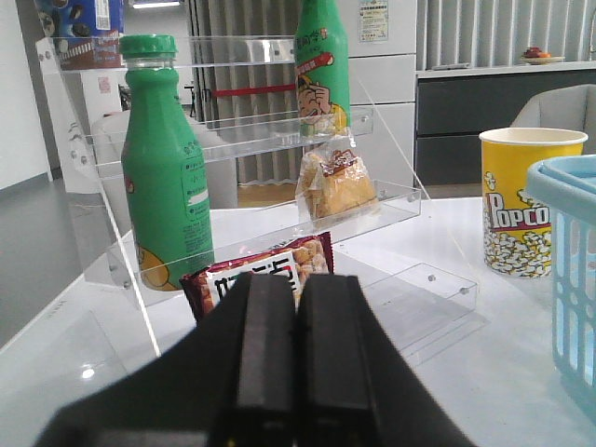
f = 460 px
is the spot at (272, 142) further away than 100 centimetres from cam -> No.
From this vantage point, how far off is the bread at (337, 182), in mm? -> About 481 millimetres.
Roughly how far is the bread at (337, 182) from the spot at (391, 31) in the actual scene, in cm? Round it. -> 327 centimetres or so.
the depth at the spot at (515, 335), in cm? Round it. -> Estimated at 47 centimetres.
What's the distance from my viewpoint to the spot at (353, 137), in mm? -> It's about 550 millimetres away.
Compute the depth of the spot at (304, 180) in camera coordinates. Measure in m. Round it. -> 0.51 metres from the camera.
